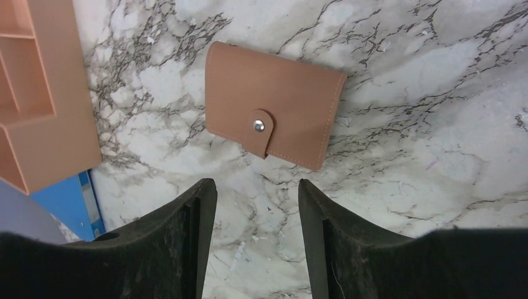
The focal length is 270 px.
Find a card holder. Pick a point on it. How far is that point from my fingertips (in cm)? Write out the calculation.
Where the fingertips would meet: at (255, 185), depth ≈ 14.9 cm
Card holder: at (272, 93), depth ≈ 19.3 cm
Forward = object depth − fingertip depth = 19.3 − 14.9 = 4.4 cm
Right of the fingertips ≈ 1.0 cm
Down from the fingertips ≈ -6.0 cm
Distance = √(forward² + right² + down²) = √(4.4² + 1.0² + (-6.0)²) = 7.5 cm
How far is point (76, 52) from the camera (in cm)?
29.9
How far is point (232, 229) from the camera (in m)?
0.299
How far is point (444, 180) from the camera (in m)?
0.181
